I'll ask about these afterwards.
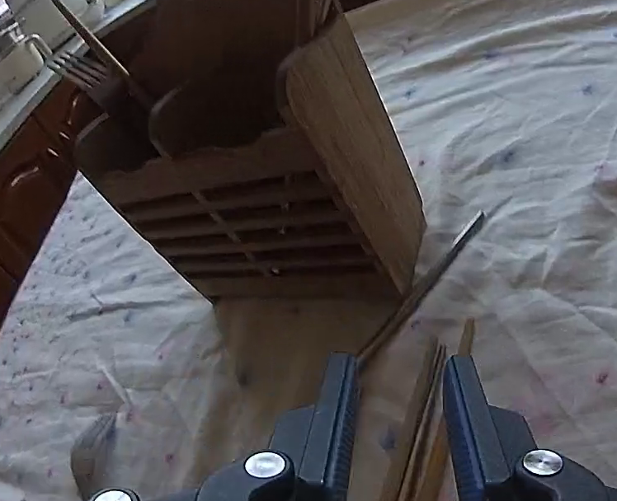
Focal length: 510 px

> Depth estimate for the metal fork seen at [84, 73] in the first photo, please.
Roughly 26.2cm.
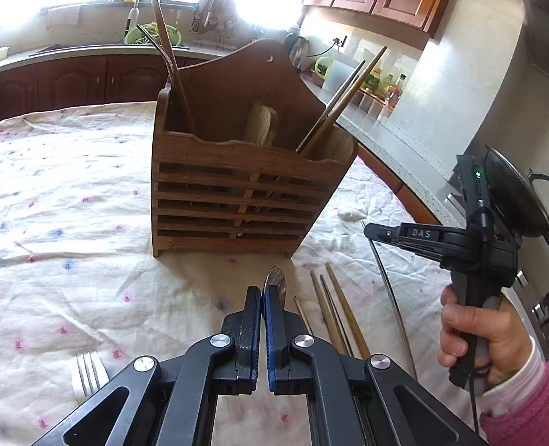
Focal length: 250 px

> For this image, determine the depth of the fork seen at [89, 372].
Maybe 10.6cm.
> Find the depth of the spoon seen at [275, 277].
The depth is 13.1cm.
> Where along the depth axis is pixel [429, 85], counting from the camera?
68.1cm from the camera.
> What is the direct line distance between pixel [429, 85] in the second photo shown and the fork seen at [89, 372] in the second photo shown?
109.2cm
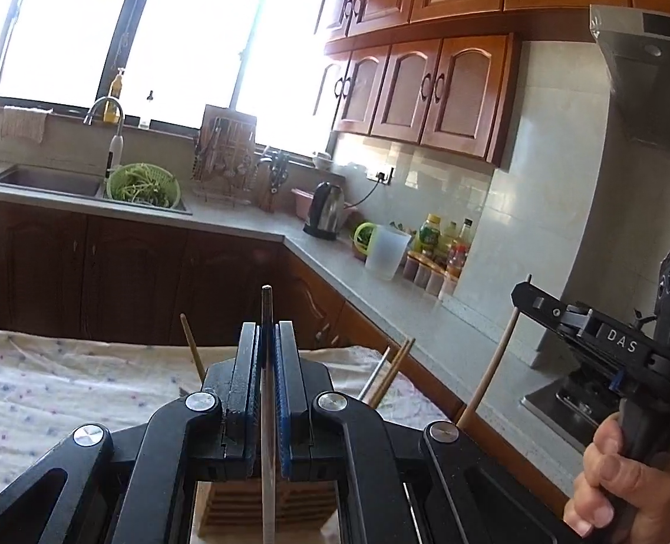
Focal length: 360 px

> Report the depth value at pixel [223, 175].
Somewhere near 152.7cm.
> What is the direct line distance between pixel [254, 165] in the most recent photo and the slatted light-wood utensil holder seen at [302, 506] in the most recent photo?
They're about 150.1cm apart.
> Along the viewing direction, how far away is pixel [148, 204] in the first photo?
Around 26.3cm.
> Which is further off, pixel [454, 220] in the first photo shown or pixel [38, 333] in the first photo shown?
I'd go with pixel [38, 333] in the first photo shown.
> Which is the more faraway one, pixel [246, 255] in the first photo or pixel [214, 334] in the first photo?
Pixel [214, 334] in the first photo is further.
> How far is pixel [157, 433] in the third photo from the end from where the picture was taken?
Approximately 28.3cm.
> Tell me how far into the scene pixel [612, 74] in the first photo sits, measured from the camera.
Pixel [612, 74] in the first photo sits about 28.8cm away.
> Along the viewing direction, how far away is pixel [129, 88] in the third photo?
Estimated at 136.4cm.
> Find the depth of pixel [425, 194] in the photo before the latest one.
I'd estimate 48.3cm.
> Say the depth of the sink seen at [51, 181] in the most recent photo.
That's 111.6cm.
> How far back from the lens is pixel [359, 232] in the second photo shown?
About 34.2cm.
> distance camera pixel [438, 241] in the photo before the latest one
Approximately 17.4cm.
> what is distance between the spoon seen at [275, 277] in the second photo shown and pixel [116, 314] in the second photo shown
About 12.4cm apart.
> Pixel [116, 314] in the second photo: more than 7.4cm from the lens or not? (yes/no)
yes
